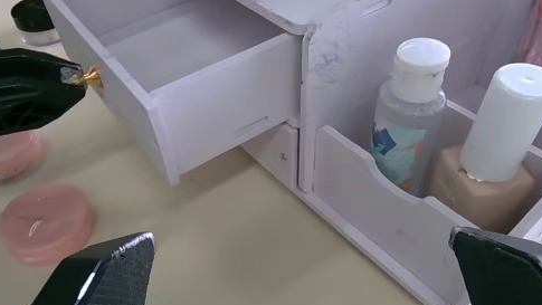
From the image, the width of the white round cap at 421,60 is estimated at 0.022m.
